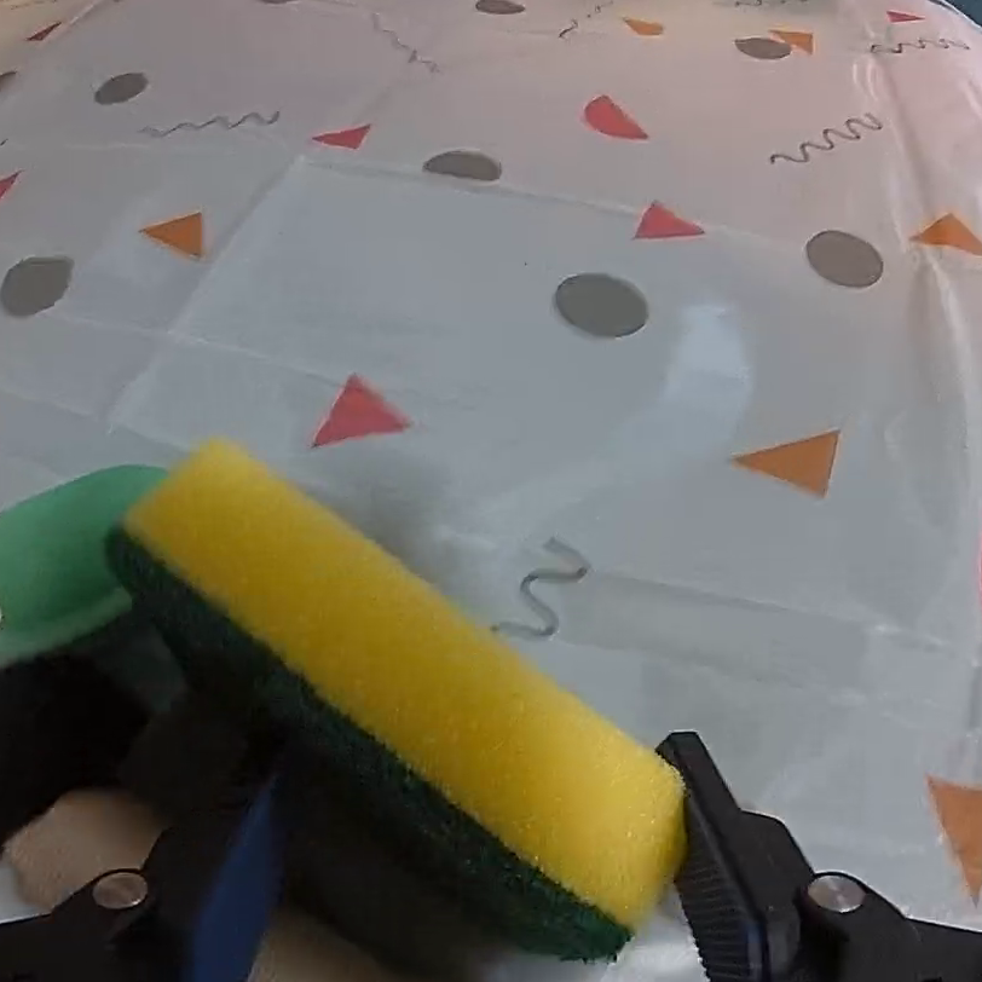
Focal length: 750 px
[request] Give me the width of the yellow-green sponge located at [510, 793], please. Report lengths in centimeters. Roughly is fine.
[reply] 3
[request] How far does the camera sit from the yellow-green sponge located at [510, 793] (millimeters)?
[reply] 91
